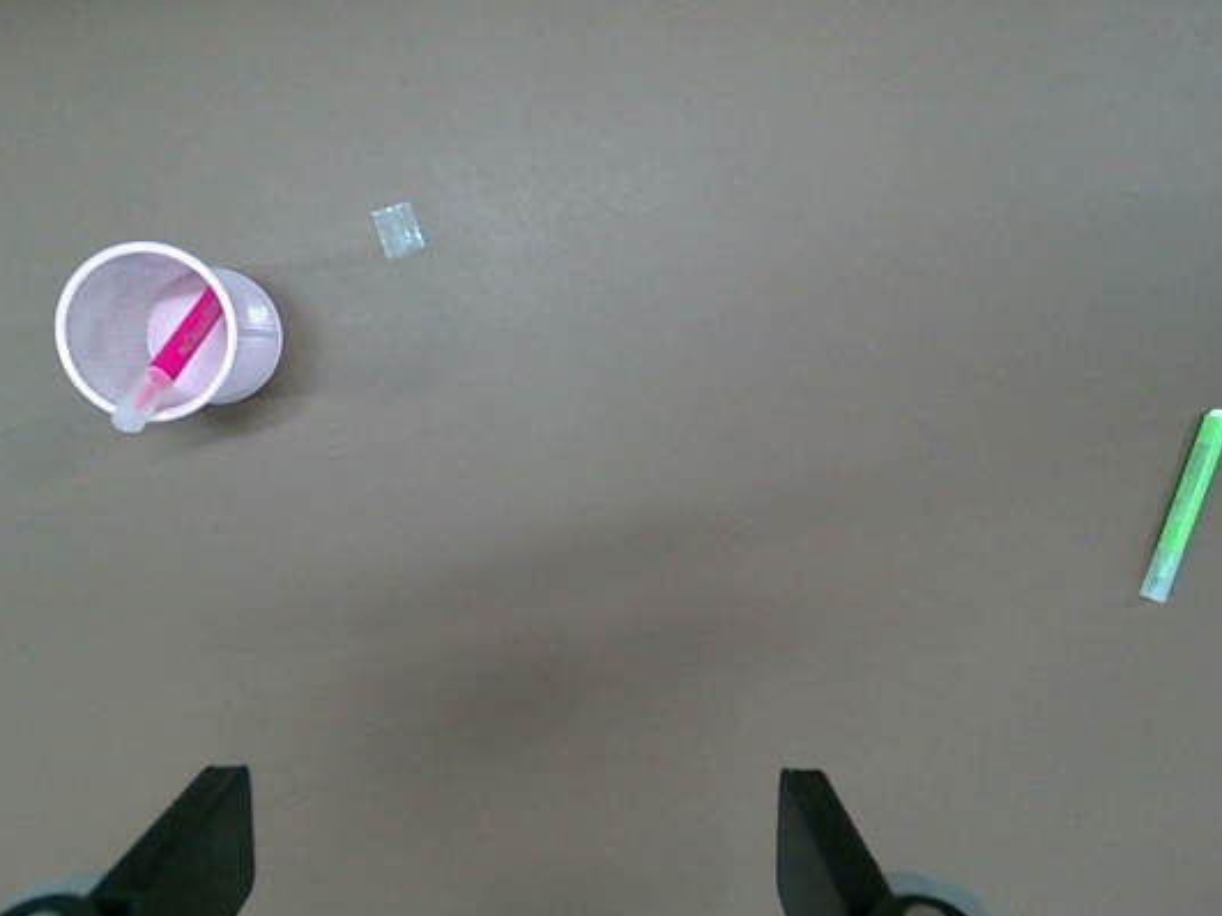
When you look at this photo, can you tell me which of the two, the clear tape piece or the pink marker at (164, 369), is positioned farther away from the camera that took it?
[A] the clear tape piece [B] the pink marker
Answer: A
